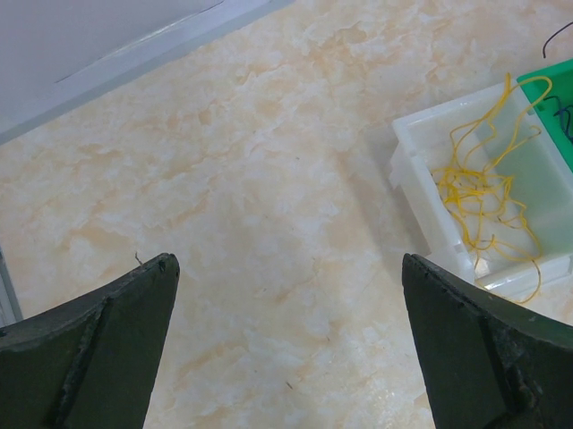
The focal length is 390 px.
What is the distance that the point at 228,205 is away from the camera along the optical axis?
0.412 m

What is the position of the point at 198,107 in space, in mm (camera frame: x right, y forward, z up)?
(-101, 445, 123)

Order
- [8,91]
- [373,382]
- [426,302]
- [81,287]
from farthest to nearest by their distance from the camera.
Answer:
[8,91], [81,287], [373,382], [426,302]

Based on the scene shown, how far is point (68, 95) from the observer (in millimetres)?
461

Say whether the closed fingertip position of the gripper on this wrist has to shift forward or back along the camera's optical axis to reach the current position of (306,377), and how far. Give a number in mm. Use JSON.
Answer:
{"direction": "forward", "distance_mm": 213}

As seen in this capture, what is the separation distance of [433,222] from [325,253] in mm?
114

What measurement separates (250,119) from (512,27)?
1.073 ft

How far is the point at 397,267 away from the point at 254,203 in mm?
160

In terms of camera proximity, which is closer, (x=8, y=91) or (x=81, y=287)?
(x=81, y=287)

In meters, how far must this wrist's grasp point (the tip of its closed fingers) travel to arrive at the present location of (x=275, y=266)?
0.245

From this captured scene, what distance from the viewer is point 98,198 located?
0.423m

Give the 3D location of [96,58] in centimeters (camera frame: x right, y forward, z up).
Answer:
(-22.6, 45.6, 18.5)

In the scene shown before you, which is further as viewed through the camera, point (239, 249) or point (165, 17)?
point (165, 17)

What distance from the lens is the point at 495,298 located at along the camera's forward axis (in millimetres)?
99

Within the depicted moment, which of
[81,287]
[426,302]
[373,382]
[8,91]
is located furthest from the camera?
[8,91]

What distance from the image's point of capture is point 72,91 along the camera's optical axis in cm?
46.2

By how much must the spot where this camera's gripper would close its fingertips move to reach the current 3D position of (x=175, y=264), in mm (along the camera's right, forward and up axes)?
(-44, 3, -1)

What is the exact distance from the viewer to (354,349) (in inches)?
14.42

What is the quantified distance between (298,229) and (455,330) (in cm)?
30.2

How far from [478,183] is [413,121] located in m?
0.111

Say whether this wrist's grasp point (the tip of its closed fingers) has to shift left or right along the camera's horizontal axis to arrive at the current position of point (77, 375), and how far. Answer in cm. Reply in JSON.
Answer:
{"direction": "left", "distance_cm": 4.4}

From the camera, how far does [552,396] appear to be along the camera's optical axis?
6.3cm

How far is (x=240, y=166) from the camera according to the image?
0.423 metres

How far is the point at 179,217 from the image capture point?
41.1 cm

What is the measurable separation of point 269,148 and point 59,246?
0.248 m

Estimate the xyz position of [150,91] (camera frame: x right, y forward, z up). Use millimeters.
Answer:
(-160, 455, 145)

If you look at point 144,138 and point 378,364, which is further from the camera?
point 144,138
